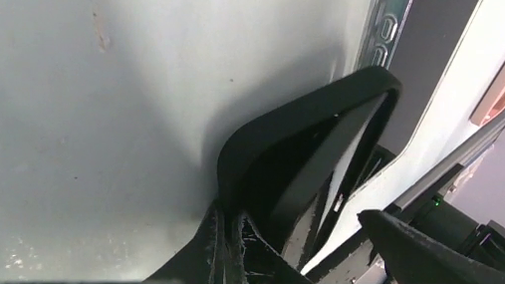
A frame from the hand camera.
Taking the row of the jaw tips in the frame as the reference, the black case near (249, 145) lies above it.
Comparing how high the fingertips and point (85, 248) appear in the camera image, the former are higher.
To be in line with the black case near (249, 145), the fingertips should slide 7mm to the right.
